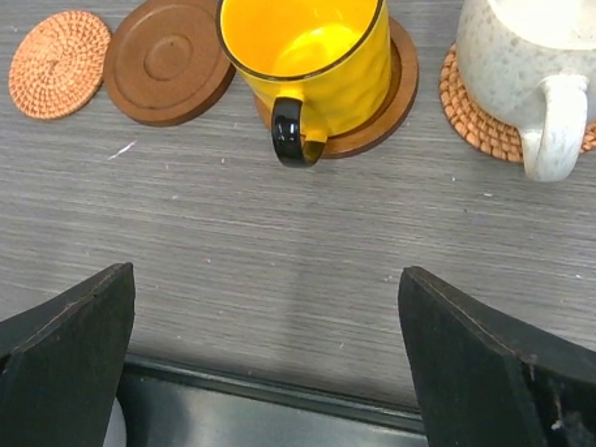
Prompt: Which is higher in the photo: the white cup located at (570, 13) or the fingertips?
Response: The white cup located at (570, 13).

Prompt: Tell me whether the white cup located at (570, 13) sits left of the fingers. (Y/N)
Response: N.

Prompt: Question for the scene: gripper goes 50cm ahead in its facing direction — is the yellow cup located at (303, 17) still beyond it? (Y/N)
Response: N.

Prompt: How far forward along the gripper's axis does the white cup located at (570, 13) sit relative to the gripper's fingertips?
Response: 16.9cm.

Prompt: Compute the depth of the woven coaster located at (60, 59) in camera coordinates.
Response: 41.7cm.

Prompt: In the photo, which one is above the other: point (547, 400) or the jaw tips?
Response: The jaw tips.

